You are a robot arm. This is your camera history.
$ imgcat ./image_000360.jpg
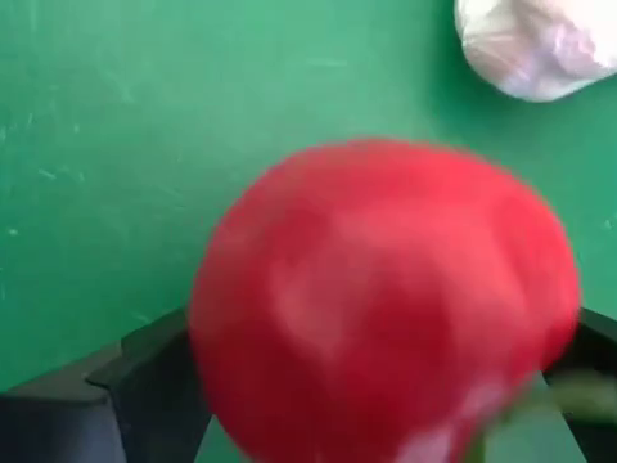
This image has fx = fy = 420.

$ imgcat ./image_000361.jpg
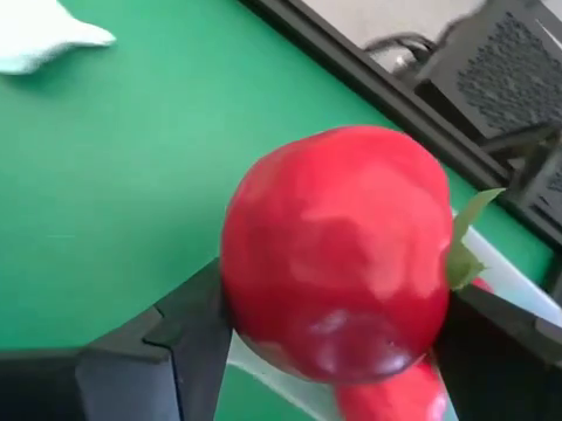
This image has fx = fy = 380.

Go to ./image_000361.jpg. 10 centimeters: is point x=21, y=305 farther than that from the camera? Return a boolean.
true

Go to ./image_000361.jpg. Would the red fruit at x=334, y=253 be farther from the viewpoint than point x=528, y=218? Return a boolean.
false

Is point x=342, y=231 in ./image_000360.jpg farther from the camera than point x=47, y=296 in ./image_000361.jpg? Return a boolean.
false

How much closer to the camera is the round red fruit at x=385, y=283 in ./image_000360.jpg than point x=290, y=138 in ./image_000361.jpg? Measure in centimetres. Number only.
20.6

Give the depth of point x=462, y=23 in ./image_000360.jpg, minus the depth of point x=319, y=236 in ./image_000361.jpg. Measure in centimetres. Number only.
2.7

